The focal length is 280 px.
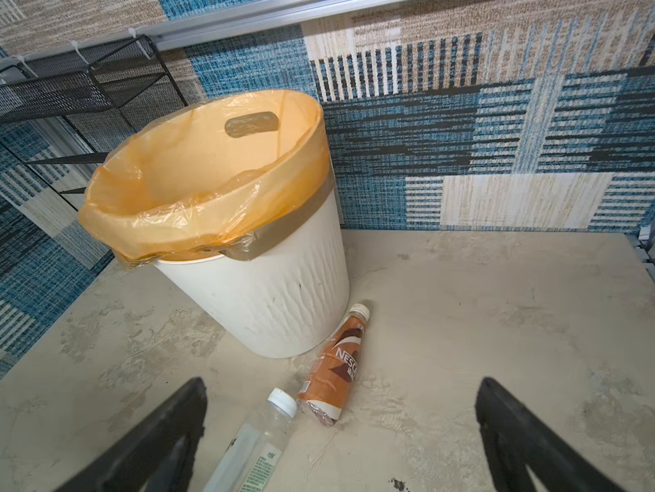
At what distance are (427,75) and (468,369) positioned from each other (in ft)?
1.304

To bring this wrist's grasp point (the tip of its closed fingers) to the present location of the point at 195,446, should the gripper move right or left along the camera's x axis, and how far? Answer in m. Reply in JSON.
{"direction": "left", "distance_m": 0.047}

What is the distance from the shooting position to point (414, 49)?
37.9 centimetres

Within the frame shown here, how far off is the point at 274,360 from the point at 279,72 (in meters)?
0.437

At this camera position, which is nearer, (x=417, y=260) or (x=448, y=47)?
(x=448, y=47)

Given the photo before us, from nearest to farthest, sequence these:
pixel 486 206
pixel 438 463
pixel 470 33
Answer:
pixel 438 463
pixel 470 33
pixel 486 206

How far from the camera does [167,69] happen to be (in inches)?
18.07

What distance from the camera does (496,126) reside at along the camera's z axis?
41.5 centimetres

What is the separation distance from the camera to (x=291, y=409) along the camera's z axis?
1.168ft

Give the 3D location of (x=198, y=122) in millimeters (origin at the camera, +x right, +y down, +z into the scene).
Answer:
(-186, -169, 413)

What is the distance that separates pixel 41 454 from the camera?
444 mm

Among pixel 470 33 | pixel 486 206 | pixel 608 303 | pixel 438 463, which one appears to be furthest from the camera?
pixel 486 206

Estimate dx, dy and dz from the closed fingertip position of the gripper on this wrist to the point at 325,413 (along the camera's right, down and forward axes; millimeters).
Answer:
(-6, 135, 234)

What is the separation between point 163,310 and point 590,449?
2.254 feet

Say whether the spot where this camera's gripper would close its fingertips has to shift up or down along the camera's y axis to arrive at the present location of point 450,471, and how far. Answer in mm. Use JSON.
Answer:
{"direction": "down", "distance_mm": 191}

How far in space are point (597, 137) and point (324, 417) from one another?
0.529m

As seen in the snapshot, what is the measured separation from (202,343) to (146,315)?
0.548ft

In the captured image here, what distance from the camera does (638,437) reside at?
287 mm

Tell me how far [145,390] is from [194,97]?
0.486m

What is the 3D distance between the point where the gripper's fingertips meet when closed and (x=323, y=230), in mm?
243

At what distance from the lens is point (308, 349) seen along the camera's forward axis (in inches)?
17.58

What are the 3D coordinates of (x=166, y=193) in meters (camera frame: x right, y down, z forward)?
(-0.218, -0.067, 0.390)

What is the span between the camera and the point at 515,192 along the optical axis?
0.473 meters

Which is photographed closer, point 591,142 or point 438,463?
point 438,463

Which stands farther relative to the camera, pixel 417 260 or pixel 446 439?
pixel 417 260

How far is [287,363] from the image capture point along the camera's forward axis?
442mm

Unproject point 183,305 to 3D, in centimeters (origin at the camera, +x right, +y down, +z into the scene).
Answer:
(-28.9, 11.2, 57.7)
